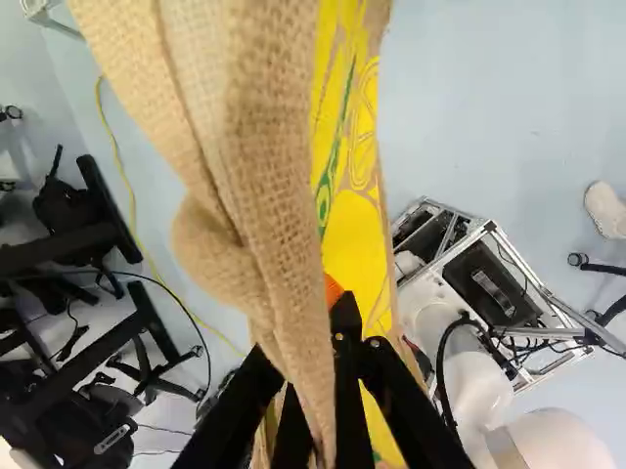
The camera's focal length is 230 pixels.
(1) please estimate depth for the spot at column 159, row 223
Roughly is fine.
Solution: Somewhere near 1.22 meters.
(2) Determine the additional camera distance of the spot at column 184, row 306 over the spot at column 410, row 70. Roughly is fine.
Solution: Looks like 0.45 meters.
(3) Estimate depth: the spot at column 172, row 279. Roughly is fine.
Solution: Maybe 1.32 meters.
